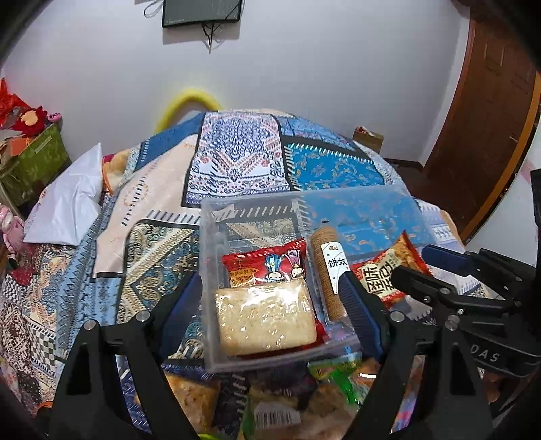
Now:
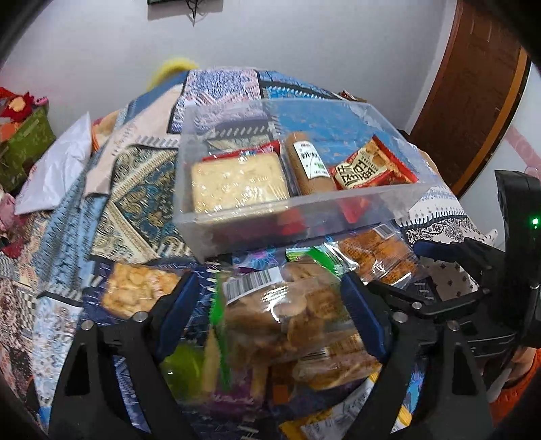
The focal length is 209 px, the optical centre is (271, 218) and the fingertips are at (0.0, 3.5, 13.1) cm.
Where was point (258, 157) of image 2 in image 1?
[284, 281]
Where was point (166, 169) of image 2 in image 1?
[182, 252]
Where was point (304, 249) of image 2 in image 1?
[324, 362]
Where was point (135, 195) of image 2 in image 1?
[151, 280]
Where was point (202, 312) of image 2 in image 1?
[228, 411]
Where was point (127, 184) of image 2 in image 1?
[142, 266]
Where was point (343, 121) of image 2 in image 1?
[370, 195]
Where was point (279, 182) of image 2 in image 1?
[305, 315]
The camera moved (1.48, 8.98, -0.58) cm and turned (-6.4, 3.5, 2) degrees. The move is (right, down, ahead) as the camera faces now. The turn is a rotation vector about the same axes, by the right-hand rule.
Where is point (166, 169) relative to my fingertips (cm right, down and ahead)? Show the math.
Same point in image 1: (182, 252)
Lens distortion: too large to triangulate
Estimated depth ≈ 25.8 cm
Right of the camera ≈ -14.5 cm
Down from the camera ≈ -6.9 cm
Offset = (right, down, depth) - fingertips = (-14.5, -6.9, 25.8) - (0.0, 3.5, 13.1) = (-14.5, -10.4, 12.7) cm
Between the fingers? no
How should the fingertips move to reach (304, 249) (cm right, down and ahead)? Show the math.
Same point in image 1: (324, 362)
Lens distortion: too large to triangulate
Estimated depth ≈ 18.2 cm
Right of the camera ≈ 3.0 cm
Down from the camera ≈ 2.8 cm
Offset = (right, down, depth) - fingertips = (3.0, 2.8, 18.2) - (0.0, 3.5, 13.1) = (3.0, -0.7, 5.1) cm
Between the fingers? no
